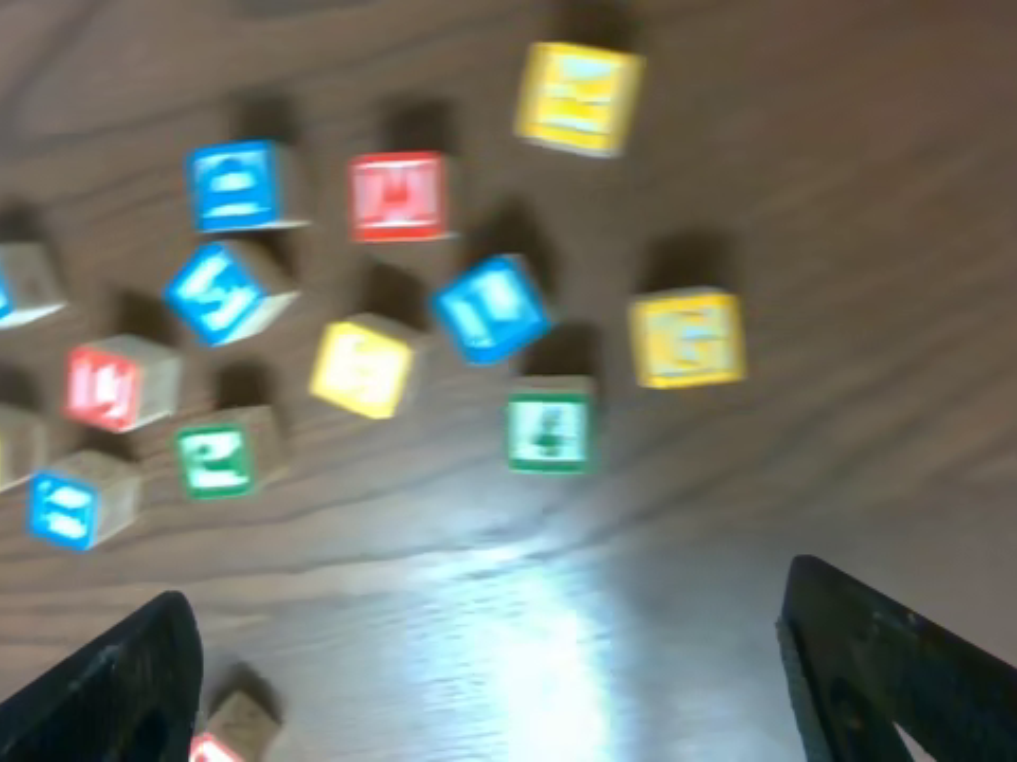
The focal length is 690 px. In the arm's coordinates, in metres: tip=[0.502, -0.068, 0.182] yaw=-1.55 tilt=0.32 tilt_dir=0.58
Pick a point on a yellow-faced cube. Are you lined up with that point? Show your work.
Yellow-faced cube: pixel (683, 320)
Spot straight below the gripper: (547, 407)
Gap right in the image ≈ 0.045 m
Gap up in the image ≈ 0.032 m
Image right, in the arm's axes = (cos(yaw), sin(yaw)) = (cos(-1.55), sin(-1.55)) = (0.021, -1.000)
Image up, in the arm's axes = (-sin(yaw), cos(yaw)) = (1.000, 0.021)
Move = gap right · image right + gap up · image up = 0.045 · (0.021, -1.000) + 0.032 · (1.000, 0.021) = (0.033, -0.044) m
New position = tip + move = (0.502, -0.068) + (0.033, -0.044) = (0.535, -0.112) m
Distance to move = √(0.033² + (-0.044)²) = 0.055 m
Lined up (within 0.02 m)? 0.055 ≥ 0.02, so no
